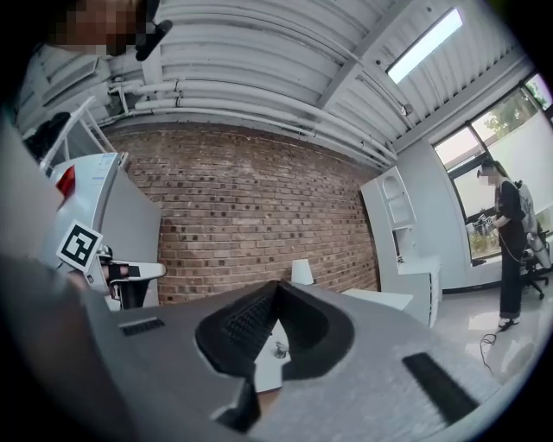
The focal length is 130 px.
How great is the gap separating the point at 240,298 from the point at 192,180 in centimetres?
113.2

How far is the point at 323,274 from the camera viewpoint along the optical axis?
1.069 m

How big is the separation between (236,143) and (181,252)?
1097 mm

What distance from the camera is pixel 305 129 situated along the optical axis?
1.409 m

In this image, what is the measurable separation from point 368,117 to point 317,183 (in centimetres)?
148.8

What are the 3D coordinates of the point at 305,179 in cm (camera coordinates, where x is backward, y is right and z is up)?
(-133.3, 28.6, 38.6)

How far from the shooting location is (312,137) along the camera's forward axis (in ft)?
5.189

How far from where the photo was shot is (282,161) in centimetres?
130.3

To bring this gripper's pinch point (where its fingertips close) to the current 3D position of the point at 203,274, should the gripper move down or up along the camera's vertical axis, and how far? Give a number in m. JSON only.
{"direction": "down", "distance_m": 0.344}

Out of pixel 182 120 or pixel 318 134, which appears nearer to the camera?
pixel 182 120

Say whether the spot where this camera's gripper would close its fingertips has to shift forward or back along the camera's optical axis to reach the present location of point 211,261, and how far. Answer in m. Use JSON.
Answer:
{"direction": "forward", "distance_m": 0.703}

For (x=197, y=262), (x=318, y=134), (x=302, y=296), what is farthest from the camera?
(x=318, y=134)

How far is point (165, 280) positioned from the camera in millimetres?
654

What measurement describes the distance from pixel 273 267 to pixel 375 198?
4.699 ft

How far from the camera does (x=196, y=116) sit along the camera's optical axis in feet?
3.609

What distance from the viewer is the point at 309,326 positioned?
0.067 metres

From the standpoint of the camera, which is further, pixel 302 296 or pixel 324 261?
pixel 324 261

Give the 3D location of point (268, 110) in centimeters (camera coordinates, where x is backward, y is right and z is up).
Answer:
(-109.2, -10.3, 107.2)

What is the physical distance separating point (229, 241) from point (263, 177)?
63.7cm

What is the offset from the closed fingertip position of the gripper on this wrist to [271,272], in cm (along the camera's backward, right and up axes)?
(-82.4, -4.4, -37.0)

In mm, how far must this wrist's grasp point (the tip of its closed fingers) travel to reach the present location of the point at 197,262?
899

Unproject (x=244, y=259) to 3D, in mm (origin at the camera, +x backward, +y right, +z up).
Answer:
(-895, -242, -311)

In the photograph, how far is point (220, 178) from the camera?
1.014 meters

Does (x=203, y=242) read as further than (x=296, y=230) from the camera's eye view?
No

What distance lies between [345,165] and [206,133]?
6.035ft

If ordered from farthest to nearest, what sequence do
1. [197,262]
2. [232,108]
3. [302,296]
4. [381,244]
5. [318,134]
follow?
[318,134] > [381,244] > [232,108] > [197,262] > [302,296]

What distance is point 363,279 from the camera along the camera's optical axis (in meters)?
1.215
